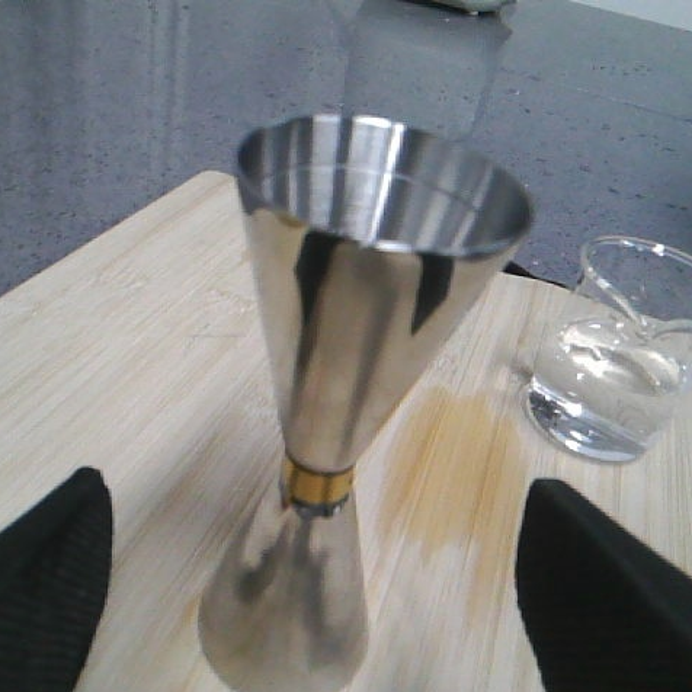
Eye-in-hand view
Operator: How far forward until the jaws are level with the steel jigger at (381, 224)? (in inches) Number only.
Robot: 1.0
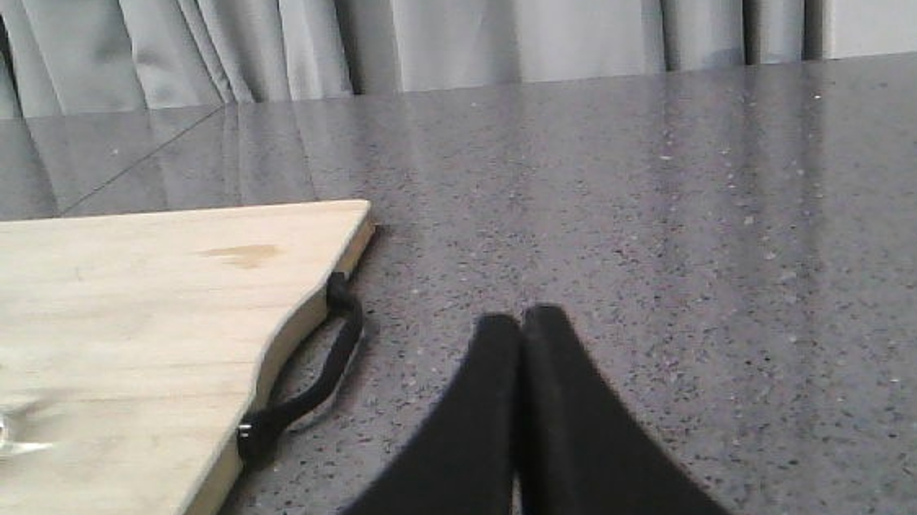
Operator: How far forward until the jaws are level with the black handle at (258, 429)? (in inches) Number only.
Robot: 4.6
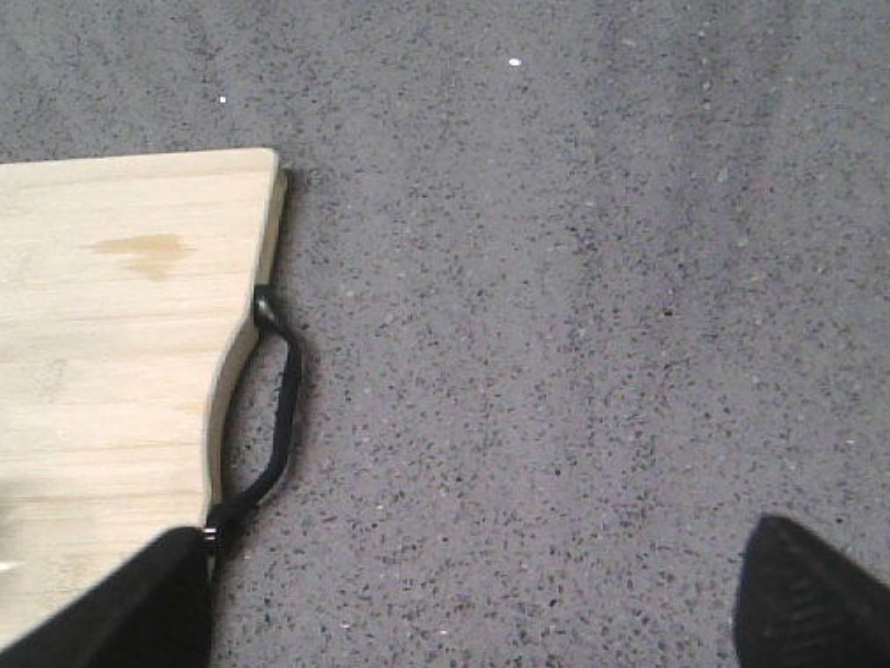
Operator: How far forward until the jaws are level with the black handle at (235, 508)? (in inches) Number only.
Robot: 6.2
